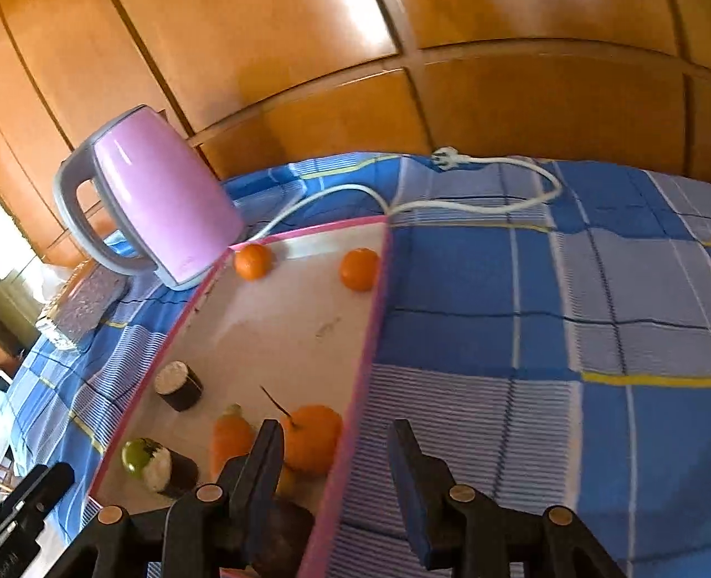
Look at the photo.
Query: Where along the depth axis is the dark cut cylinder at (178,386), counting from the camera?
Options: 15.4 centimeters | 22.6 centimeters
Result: 22.6 centimeters
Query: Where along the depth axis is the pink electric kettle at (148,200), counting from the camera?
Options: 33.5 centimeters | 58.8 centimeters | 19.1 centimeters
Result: 33.5 centimeters
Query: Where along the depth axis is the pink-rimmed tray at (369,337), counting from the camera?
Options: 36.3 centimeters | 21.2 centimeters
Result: 21.2 centimeters
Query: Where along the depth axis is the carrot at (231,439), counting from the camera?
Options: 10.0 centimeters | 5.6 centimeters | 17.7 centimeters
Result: 17.7 centimeters
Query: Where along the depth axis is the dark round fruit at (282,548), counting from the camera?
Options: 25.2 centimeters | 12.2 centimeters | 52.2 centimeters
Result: 12.2 centimeters
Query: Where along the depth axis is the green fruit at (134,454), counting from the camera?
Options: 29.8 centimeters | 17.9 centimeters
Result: 17.9 centimeters
